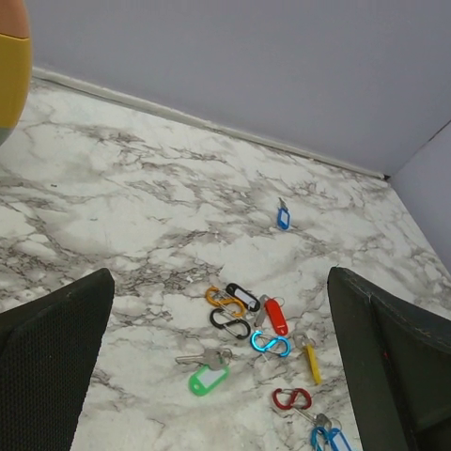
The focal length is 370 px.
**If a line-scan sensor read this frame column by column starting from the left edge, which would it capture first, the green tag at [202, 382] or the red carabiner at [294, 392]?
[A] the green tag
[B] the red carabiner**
A

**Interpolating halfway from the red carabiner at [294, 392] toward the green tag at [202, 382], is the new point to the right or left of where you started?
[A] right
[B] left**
B

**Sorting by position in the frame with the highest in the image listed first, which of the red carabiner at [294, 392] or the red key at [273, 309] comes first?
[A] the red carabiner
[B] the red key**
B

